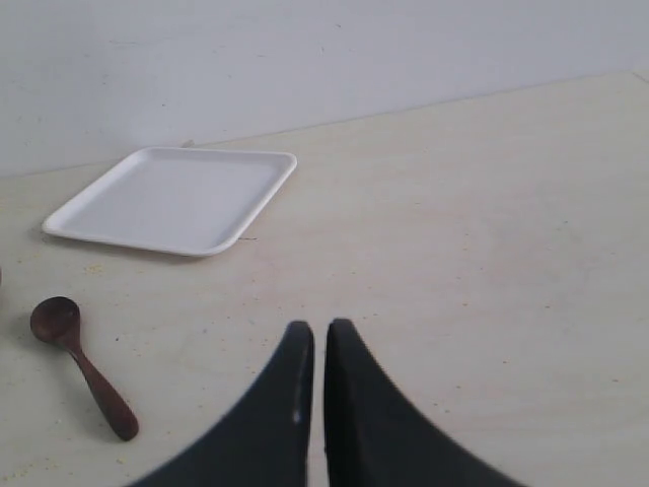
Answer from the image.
which is nearer, the spot at <291, 158> or the tabletop at <456, 255>
the tabletop at <456, 255>

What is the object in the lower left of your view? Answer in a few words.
A dark brown spoon

From the camera's point of view, is the wooden spoon at <82, 366> or the spot at <233, 159> farther away?
the spot at <233, 159>

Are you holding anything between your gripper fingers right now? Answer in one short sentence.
No, nothing is between my gripper fingers.

Could you estimate how far the white tray at <173, 198> is from the camera, in centimetres?
58.9cm

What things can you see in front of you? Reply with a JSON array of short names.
["white tray", "dark brown spoon", "pale wooden tabletop", "black gripper fingers", "plain white background"]

